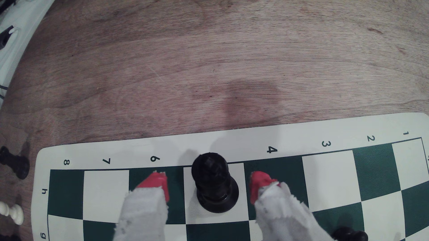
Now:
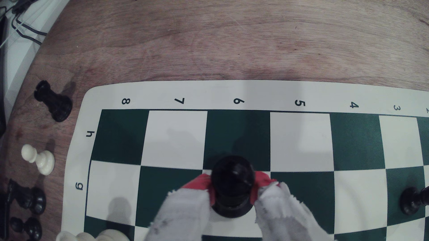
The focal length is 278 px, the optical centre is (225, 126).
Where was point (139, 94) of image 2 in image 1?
[75, 155]
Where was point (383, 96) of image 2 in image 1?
[308, 133]
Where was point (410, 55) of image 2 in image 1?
[350, 76]
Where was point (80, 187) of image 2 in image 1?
[44, 237]
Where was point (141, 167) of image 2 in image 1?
[83, 221]
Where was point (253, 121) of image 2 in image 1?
[168, 177]
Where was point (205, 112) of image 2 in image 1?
[127, 171]
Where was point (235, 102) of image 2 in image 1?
[152, 159]
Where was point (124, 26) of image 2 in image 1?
[63, 85]
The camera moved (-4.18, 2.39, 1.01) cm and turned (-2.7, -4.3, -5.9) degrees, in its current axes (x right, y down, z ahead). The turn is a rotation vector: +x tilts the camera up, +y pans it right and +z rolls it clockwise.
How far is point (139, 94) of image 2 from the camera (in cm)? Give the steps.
In image 1: (75, 155)
Lens distortion: too large to triangulate
Depth: about 17.5 cm
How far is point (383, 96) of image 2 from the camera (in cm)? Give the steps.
In image 1: (308, 133)
Lens distortion: too large to triangulate
Depth: about 16.2 cm
